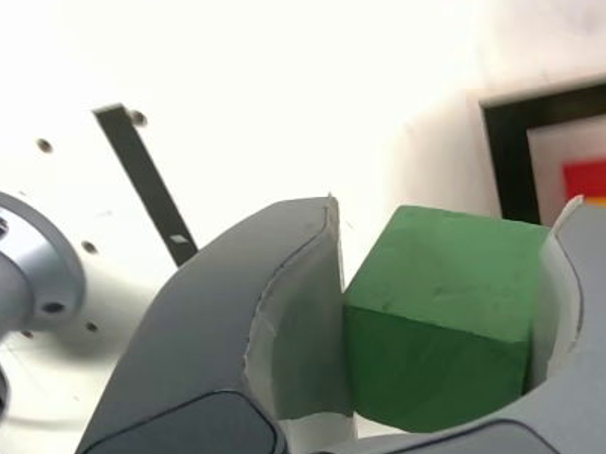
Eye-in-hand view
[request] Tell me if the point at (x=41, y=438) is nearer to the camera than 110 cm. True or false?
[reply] true
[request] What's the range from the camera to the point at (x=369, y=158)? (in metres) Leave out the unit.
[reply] 0.286
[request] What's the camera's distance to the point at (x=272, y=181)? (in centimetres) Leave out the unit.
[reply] 30.7
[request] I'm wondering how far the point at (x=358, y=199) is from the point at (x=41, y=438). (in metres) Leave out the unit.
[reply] 0.375
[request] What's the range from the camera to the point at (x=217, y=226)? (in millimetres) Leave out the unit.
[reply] 331
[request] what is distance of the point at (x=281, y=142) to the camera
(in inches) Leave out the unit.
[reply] 11.5
